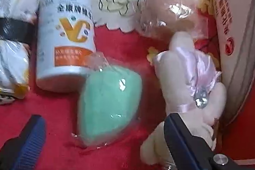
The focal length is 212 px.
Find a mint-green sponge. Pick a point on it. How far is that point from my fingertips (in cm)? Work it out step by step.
Where the fingertips would meet: at (108, 120), depth ≈ 12.9 cm
Mint-green sponge: at (109, 103), depth ≈ 12.9 cm
Forward = object depth - fingertip depth = 12.9 - 12.9 = 0.0 cm
Right of the fingertips ≈ 0.1 cm
Down from the fingertips ≈ -1.0 cm
Total distance = √(forward² + right² + down²) = √(0.0² + 0.1² + (-1.0)²) = 1.0 cm
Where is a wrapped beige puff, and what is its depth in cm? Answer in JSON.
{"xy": [167, 14], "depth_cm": 16.0}
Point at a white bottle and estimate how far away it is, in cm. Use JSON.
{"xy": [67, 28], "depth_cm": 15.7}
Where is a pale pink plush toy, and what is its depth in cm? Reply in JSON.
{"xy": [188, 79], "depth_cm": 13.5}
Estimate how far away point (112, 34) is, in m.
0.193
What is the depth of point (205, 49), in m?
0.184
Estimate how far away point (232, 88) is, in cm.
14.9
